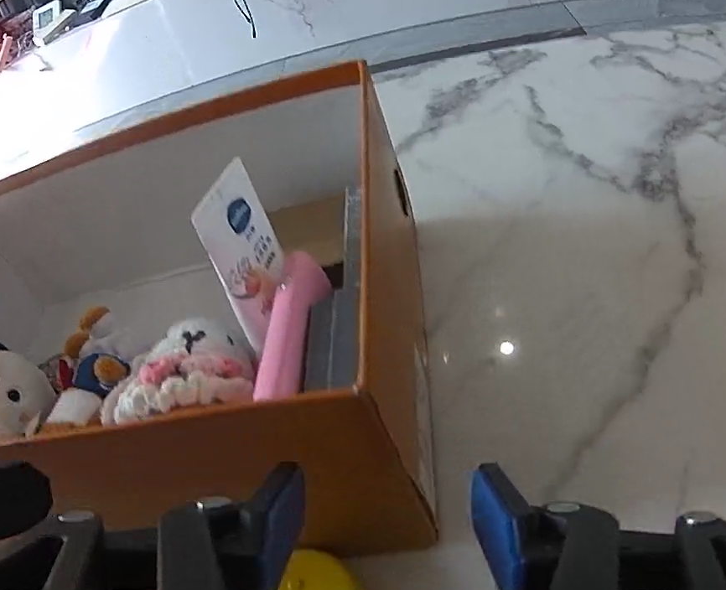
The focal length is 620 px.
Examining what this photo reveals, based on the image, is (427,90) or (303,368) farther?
(427,90)

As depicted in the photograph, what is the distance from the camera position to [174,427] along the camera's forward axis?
182 millimetres

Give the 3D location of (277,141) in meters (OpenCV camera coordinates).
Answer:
(-0.050, -0.088, 0.352)

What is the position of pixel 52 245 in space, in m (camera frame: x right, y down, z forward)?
(-0.219, -0.037, 0.405)

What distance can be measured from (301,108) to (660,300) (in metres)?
0.22

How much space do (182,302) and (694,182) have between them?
0.34 meters

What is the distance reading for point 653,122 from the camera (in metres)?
0.41

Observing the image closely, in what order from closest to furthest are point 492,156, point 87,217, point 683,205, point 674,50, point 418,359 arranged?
point 418,359
point 683,205
point 87,217
point 492,156
point 674,50

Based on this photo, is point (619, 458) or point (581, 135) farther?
point (581, 135)

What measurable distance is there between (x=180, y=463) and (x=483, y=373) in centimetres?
16.3

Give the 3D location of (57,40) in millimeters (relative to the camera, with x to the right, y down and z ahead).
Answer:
(-928, -778, 1636)

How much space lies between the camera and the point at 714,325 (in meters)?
0.28

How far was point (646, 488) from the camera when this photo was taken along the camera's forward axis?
240mm

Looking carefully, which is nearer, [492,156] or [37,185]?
[37,185]

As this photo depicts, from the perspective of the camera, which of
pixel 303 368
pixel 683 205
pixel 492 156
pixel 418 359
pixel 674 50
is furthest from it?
pixel 674 50

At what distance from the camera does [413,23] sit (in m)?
1.64

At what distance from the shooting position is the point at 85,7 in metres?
1.71

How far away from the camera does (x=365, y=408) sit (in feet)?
0.57

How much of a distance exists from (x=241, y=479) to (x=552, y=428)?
5.73 inches

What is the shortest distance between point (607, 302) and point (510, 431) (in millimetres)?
92

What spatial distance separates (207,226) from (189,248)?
159mm

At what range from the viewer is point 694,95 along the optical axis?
0.42 m

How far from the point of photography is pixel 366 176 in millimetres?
239
